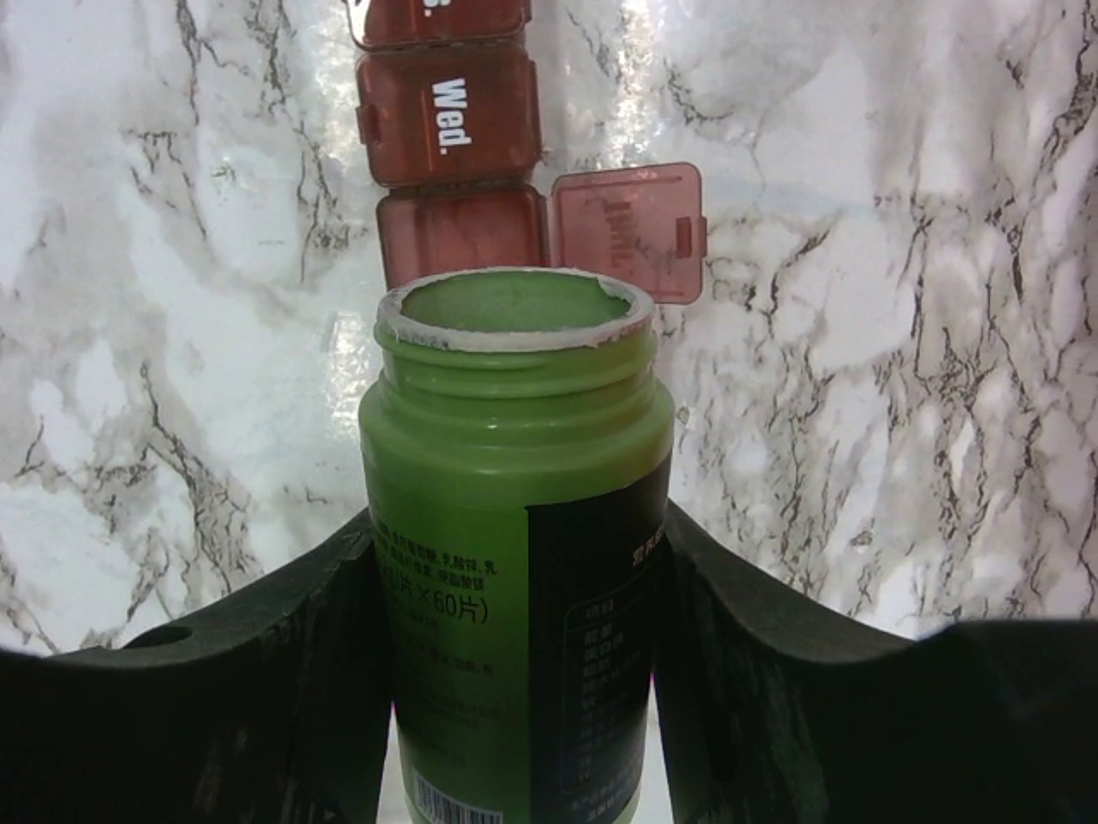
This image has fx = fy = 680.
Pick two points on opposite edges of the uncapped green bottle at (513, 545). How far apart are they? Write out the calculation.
Actual size ≈ 4.5 cm
Edge pixels: (374, 545), (666, 545)
Size in the image = 666 - 374 = 292 px
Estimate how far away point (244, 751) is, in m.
0.066
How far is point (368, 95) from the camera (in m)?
0.149
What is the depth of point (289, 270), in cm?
18.1
